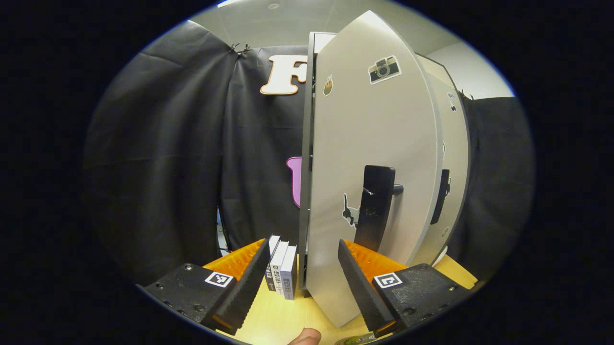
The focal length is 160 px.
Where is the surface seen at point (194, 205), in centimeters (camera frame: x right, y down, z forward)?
(-43.0, 13.5, 46.3)

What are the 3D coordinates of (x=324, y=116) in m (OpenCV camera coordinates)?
(0.034, -0.124, 0.268)

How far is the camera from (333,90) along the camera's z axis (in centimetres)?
23.0

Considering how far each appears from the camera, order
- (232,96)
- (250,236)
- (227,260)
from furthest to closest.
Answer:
(250,236) > (232,96) > (227,260)

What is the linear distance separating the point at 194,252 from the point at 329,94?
0.74 m

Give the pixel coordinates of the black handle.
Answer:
(376, 208)

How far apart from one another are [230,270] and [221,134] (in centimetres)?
68.1

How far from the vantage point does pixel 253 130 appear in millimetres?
654

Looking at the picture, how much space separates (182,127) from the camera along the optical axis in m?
0.38

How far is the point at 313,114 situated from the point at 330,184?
0.581 feet

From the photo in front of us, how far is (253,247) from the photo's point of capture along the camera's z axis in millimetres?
118

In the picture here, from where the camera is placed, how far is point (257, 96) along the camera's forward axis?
62.3 cm

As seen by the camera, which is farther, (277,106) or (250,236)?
(250,236)

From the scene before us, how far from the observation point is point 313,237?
313 millimetres

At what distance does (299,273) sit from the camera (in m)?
0.36

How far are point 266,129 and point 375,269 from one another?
696mm

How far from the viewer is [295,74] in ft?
1.96

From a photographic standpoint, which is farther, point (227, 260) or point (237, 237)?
point (237, 237)
